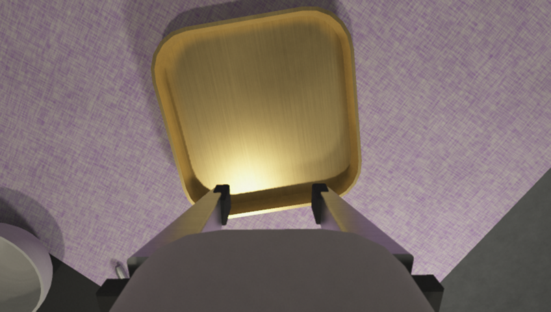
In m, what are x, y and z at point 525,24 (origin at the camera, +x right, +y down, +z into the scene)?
(0.256, -0.135, 0.288)

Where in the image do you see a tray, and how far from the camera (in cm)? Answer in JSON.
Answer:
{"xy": [261, 107], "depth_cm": 30.4}

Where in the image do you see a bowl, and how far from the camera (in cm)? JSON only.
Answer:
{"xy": [21, 272], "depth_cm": 35.8}

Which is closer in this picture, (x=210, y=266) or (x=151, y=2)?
(x=210, y=266)

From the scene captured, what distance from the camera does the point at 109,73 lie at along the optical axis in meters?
0.292

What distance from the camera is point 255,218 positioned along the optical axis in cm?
34.8

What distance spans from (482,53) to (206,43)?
0.288 m

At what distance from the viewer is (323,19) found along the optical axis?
0.275 m

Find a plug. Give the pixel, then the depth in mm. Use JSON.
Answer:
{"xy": [120, 272], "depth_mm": 357}

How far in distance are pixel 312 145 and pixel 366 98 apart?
0.078 meters

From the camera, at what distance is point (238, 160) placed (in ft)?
1.054

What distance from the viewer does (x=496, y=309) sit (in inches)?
60.88

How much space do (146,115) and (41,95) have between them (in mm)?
109

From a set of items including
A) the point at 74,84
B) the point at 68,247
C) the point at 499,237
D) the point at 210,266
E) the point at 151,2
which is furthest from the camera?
the point at 499,237

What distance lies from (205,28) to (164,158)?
15.0cm

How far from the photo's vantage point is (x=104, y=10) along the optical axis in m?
0.275

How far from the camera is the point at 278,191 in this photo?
1.097 feet

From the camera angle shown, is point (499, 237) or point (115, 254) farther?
point (499, 237)

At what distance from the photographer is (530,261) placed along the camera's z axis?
1.453 meters

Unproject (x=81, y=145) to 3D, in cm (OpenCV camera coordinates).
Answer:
(-21.8, -1.2, 31.5)
